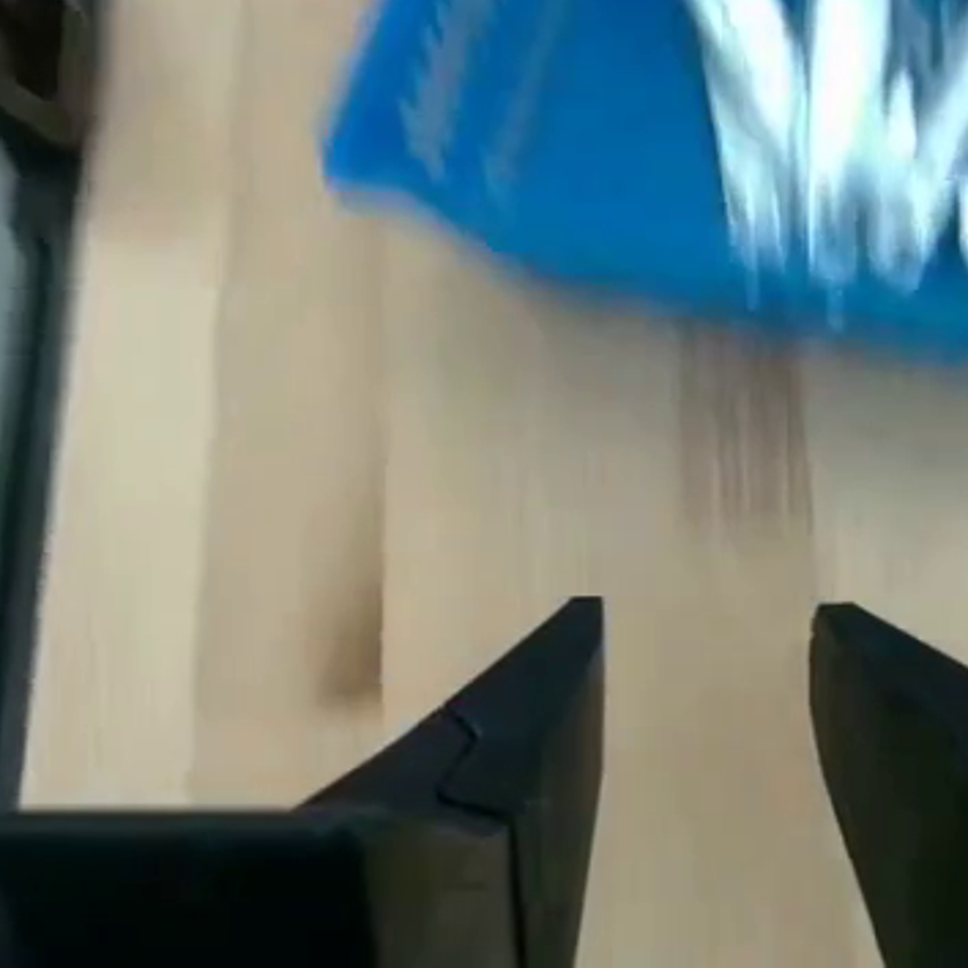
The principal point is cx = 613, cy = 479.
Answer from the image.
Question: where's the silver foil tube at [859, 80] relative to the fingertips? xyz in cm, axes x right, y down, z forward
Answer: [3.9, -10.0, 7.1]

